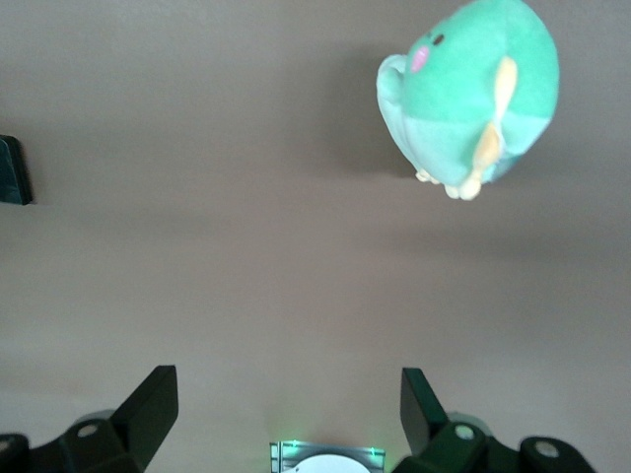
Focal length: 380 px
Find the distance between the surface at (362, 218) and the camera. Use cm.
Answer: Maybe 46.5 centimeters.
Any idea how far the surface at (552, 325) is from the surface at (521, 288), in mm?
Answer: The distance is about 77 millimeters.
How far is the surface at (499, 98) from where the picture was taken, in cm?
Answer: Depth: 23.2 centimeters.
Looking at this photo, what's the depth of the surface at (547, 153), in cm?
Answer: That's 41.8 centimeters.
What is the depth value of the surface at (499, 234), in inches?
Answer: Its depth is about 18.1 inches.
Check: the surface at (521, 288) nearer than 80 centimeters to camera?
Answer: yes
